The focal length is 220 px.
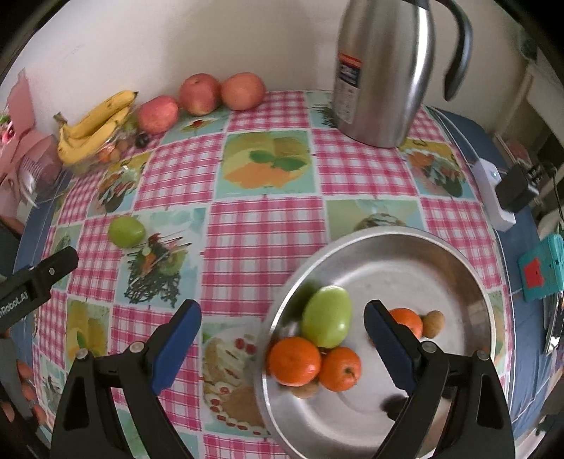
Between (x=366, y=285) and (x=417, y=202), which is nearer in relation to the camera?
(x=366, y=285)

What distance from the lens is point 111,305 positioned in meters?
0.19

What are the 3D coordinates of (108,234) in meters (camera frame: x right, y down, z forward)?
(-0.204, -0.010, 0.195)

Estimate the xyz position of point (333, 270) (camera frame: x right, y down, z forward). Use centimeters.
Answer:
(4.5, 2.3, 17.8)

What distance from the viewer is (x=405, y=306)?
17.5cm

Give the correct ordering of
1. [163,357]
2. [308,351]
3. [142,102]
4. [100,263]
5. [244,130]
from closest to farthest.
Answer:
[163,357], [308,351], [100,263], [244,130], [142,102]

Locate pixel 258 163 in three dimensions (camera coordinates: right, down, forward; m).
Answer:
(-0.027, -0.095, 0.248)

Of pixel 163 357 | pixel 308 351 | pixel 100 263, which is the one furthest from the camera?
pixel 100 263

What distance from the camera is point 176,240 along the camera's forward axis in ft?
0.71

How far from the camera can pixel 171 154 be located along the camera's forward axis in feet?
0.89

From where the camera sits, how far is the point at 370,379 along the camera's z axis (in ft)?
0.50

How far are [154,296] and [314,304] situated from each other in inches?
6.45

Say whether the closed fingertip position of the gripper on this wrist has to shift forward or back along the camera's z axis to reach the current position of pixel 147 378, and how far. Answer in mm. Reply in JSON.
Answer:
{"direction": "back", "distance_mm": 78}

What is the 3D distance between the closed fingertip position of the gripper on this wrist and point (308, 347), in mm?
38

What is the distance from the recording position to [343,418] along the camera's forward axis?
13.8 centimetres

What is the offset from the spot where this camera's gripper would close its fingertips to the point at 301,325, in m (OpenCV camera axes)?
(0.015, 0.027, 0.027)

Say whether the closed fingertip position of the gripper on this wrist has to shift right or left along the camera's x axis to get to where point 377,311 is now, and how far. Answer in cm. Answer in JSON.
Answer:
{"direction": "right", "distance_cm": 4.5}

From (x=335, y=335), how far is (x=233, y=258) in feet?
0.38

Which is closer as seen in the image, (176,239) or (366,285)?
(366,285)

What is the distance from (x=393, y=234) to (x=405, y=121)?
17.2cm

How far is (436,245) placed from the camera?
164 mm

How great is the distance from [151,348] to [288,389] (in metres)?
0.12

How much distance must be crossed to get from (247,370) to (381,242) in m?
0.16

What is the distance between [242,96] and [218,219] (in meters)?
0.20

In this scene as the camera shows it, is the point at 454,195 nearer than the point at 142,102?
Yes

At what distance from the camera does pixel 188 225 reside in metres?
0.22

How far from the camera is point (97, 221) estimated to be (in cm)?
24.1
